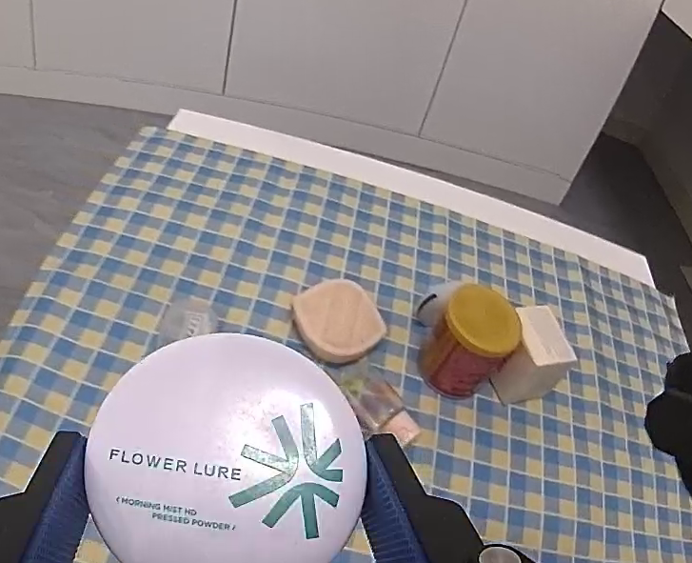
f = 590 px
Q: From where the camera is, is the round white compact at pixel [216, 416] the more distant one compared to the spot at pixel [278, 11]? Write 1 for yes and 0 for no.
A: 0
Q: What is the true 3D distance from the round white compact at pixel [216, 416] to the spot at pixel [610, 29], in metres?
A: About 1.336 m.
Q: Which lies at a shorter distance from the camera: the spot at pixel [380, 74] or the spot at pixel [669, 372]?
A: The spot at pixel [669, 372].
